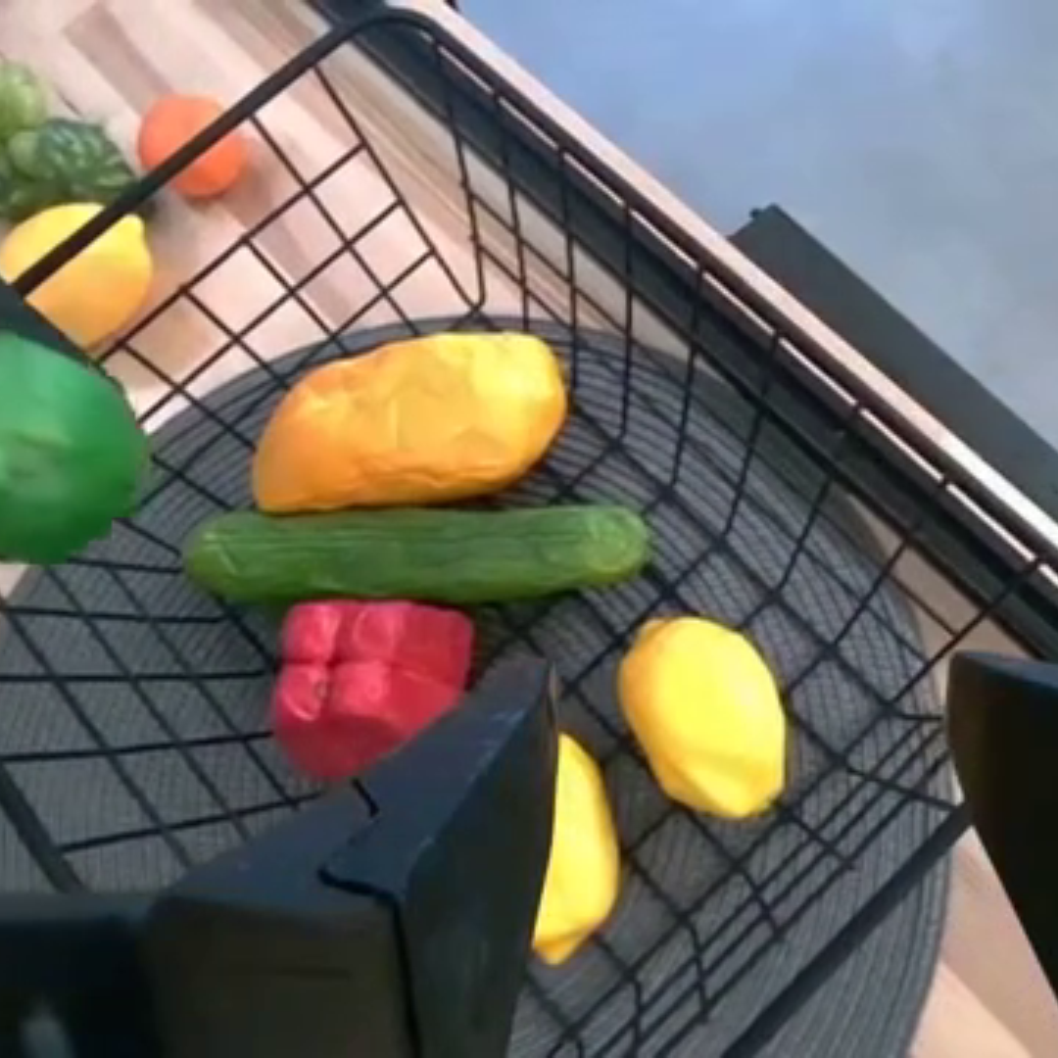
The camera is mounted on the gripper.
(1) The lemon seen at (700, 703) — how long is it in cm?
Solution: 6.7 centimetres
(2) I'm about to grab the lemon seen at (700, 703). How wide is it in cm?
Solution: 4.5 centimetres
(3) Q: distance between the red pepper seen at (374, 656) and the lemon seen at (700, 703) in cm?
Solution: 10.2 centimetres
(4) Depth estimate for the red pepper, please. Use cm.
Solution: 29.2 centimetres
